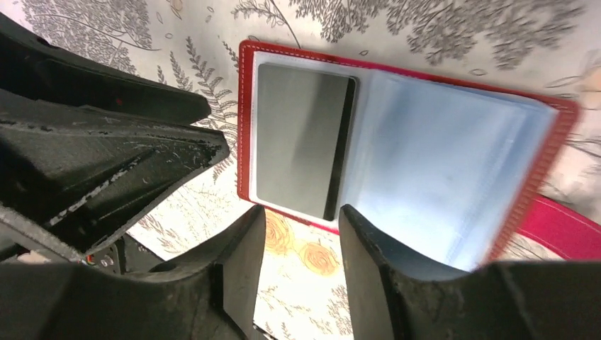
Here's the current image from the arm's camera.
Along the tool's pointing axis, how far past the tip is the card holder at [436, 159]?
Around 1.5cm.
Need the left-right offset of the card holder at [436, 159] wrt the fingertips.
6.3cm to the right.
